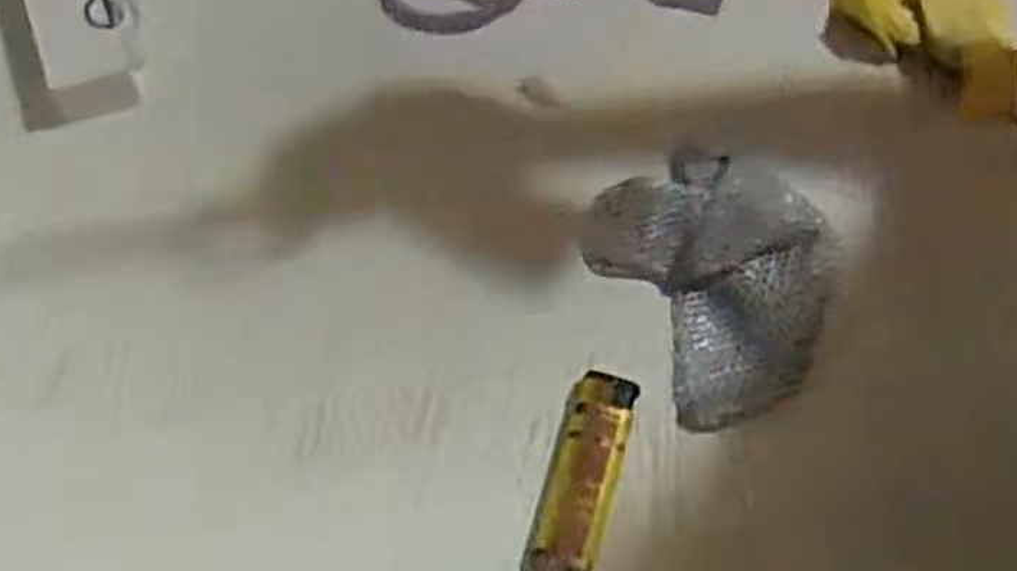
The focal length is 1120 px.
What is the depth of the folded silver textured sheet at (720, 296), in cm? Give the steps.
Endpoints: (633, 177), (768, 410)
Physical size ≈ 11.5 cm
Size in pixels = √((768 − 633)² + (410 − 177)²) = 269 px
Depth = focal length × physical size / size in pixels = 1120 × 11.5 / 269 = 47.9 cm
